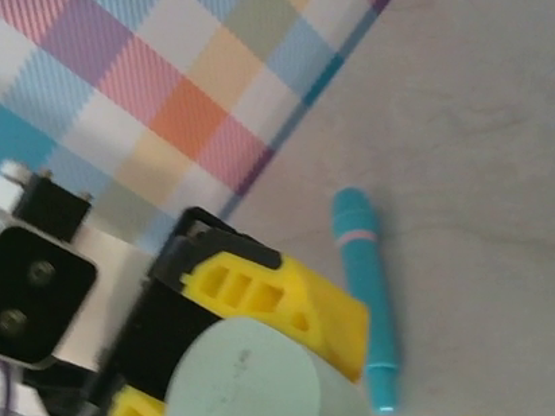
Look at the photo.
(1) Guess how far pixel [55, 307] is from the lens. Tell me briefly.
Solution: Pixel [55, 307] sits 6.4 in from the camera.
(2) Guess how far pixel [169, 61] is from the lens. Tell me briefly.
Solution: Pixel [169, 61] sits 28.5 in from the camera.
(3) Guess how far pixel [337, 294] is from the lens. Tell me briefly.
Solution: Pixel [337, 294] sits 6.1 in from the camera.
(4) Guess how far pixel [232, 175] is from the lens. Tell me briefly.
Solution: Pixel [232, 175] sits 32.4 in from the camera.
(5) Guess how far pixel [286, 387] is from the lens. Tell me briefly.
Solution: Pixel [286, 387] sits 4.5 in from the camera.
(6) Guess how far pixel [348, 78] is from the lens. Tell me briefly.
Solution: Pixel [348, 78] sits 29.8 in from the camera.
(7) How far into the scene is pixel [367, 229], counting from the camera? Tell me briefly.
Solution: The image puts pixel [367, 229] at a depth of 20.9 in.
